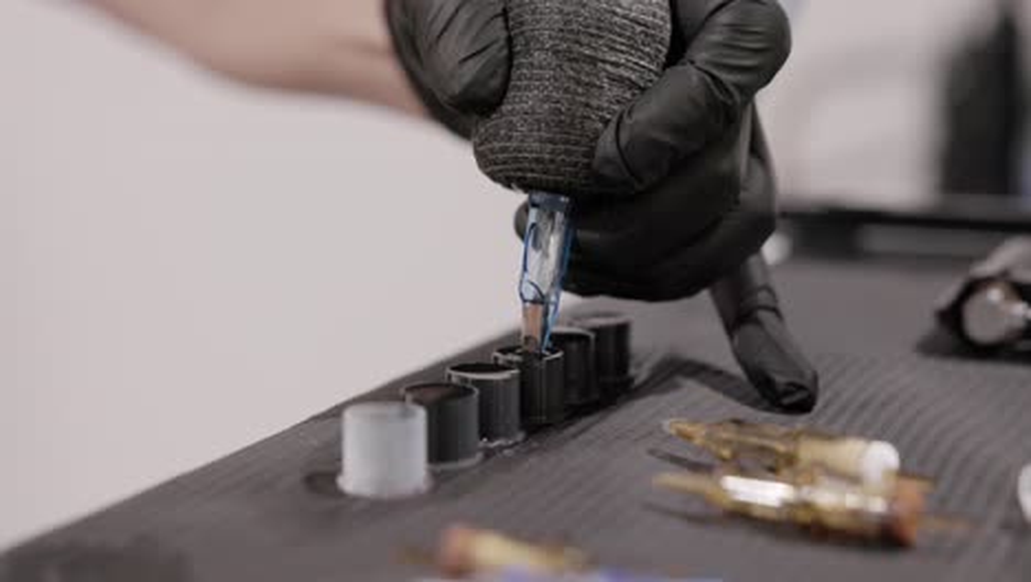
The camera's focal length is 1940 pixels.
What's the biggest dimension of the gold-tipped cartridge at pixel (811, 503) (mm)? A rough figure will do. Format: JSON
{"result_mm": 38}

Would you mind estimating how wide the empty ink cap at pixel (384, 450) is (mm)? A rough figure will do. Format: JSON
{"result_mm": 12}

